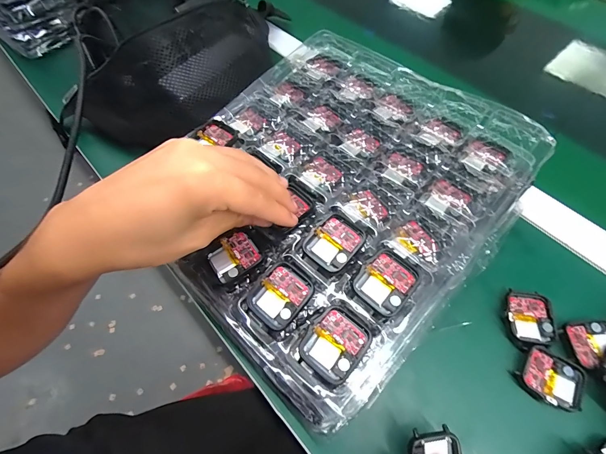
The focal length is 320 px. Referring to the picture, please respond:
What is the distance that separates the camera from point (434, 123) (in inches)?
11.70

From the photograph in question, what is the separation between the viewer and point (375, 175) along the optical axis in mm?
276

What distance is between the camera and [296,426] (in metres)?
0.252

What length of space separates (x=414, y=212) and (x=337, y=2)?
35.11 inches

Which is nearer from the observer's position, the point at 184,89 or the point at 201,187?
the point at 201,187

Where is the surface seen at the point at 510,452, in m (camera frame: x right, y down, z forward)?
(0.158, 0.173, 0.243)

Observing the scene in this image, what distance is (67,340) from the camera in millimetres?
966

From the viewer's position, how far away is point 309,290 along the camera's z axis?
8.88 inches

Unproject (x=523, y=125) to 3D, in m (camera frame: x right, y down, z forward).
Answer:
(0.194, -0.089, 0.280)

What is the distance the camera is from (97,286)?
1.017 meters

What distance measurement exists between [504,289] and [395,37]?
1.006 metres

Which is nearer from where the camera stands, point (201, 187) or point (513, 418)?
point (201, 187)

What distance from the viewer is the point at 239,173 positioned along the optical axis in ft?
0.643

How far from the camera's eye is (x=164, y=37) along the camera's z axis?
34.6cm

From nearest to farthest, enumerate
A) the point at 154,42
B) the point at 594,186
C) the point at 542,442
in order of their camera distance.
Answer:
the point at 542,442, the point at 154,42, the point at 594,186

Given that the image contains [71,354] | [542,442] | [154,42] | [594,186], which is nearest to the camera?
[542,442]

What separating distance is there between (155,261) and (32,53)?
1.649 ft

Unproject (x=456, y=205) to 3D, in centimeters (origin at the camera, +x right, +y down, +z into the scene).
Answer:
(12.5, -1.8, 25.9)

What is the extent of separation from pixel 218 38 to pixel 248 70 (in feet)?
0.187

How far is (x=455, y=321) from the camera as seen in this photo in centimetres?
27.0

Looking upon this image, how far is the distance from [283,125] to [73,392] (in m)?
1.043

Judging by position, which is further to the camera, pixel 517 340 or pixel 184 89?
pixel 184 89

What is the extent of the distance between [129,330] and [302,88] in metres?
0.967
